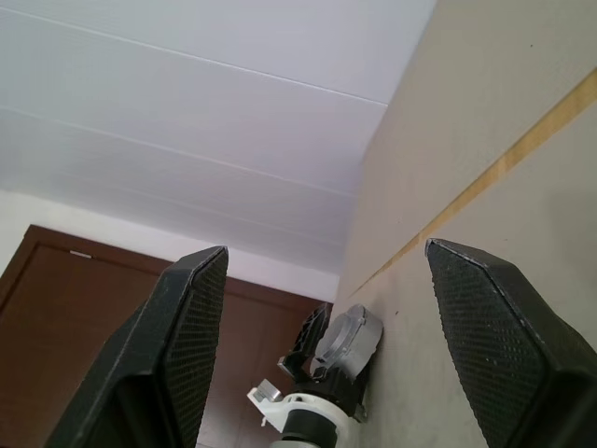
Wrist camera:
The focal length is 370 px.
Q: Okay, pixel (x=470, y=388) versus pixel (x=412, y=246): which one's closer to the camera?
A: pixel (x=470, y=388)
Q: Check whether the distance from the camera to pixel (x=501, y=268) exceeds 58 mm. (Y/N)
A: Y
Q: Which has more distance from the camera: pixel (x=441, y=271) or pixel (x=489, y=179)?
A: pixel (x=489, y=179)
